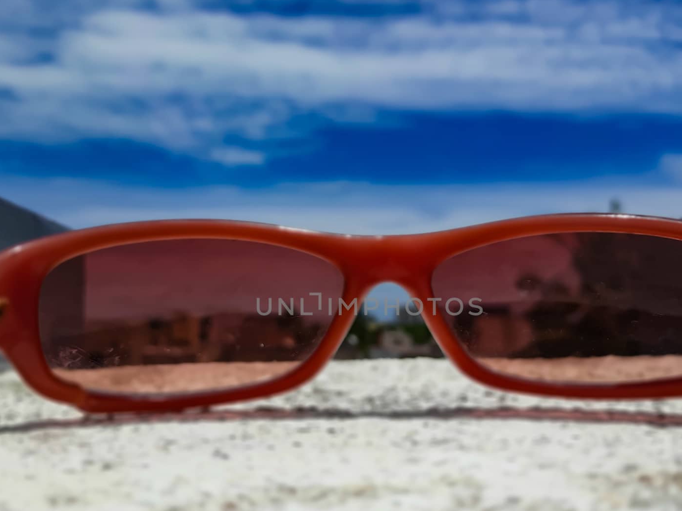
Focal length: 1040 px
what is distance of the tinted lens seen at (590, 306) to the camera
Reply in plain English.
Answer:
The z-distance from the camera to the tinted lens seen at (590, 306) is 19.5 cm.
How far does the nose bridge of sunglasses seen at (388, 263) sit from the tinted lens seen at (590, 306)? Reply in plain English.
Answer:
The nose bridge of sunglasses seen at (388, 263) lies at a distance from the tinted lens seen at (590, 306) of about 4.0 cm.
